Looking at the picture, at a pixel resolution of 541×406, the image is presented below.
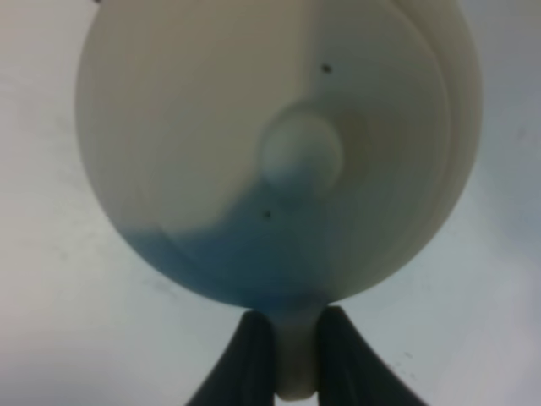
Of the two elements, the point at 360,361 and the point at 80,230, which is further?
the point at 80,230

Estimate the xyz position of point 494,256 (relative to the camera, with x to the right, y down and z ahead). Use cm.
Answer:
(10.5, 2.3, 23.9)

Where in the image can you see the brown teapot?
(279,151)

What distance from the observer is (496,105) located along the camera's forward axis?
0.714 ft

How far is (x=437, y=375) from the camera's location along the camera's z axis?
250 millimetres

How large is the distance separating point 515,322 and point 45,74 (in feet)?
0.77

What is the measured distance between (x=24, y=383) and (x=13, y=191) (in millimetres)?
93

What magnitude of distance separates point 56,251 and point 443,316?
0.595 ft

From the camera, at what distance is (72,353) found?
23.9 centimetres

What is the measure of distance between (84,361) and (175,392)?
0.04m

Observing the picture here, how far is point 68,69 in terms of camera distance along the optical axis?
19.9 centimetres

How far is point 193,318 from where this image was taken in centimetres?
23.9

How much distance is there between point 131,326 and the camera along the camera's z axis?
23.8 centimetres

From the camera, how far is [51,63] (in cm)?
19.8

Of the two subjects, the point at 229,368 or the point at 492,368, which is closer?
the point at 229,368

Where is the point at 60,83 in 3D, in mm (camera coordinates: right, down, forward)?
(-81, -48, 200)

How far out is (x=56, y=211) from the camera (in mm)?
223
